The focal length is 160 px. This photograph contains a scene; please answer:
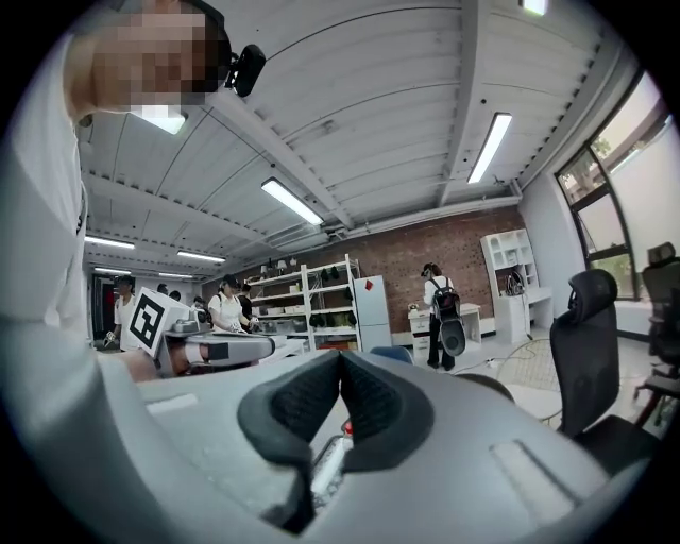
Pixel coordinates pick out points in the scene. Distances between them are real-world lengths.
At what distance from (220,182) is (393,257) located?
320.3cm

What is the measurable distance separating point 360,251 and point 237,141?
2824 mm

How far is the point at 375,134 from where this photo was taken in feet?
4.69

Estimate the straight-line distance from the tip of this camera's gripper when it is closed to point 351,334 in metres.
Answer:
3.17

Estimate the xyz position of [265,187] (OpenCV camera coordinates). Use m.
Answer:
(-0.857, -0.901, 1.535)

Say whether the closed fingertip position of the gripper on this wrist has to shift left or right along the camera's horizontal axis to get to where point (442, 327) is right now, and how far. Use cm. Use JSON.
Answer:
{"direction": "right", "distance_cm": 123.7}

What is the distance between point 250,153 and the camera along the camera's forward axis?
1.38 m

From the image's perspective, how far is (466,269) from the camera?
2.61 m

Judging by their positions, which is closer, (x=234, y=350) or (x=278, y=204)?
(x=234, y=350)

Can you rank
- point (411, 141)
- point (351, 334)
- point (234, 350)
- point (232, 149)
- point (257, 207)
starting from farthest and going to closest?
point (351, 334), point (257, 207), point (411, 141), point (232, 149), point (234, 350)

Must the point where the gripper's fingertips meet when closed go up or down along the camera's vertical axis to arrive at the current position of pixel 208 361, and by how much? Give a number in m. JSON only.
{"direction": "down", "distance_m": 0.039}

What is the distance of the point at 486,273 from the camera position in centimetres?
245.4

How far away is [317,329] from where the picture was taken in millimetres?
2984

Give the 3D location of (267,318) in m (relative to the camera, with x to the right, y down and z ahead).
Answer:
(-1.742, 1.140, 3.367)

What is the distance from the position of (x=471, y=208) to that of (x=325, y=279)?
3166 millimetres

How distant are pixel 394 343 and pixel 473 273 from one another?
6.840 ft

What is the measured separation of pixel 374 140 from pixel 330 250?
8.104 ft

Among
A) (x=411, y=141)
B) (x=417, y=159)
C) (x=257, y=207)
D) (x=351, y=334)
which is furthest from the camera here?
(x=351, y=334)

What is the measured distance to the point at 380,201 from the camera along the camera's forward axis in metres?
2.80

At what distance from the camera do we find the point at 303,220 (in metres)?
3.02

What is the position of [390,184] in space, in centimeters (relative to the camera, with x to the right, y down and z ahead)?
(77.8, -138.0, 234.3)

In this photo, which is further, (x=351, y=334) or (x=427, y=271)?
(x=351, y=334)

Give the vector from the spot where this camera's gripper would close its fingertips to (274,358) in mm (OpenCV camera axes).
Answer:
(-600, 749, 1134)

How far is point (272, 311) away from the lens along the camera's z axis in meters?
3.29

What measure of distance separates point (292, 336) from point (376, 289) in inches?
79.28

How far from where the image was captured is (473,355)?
5.926ft
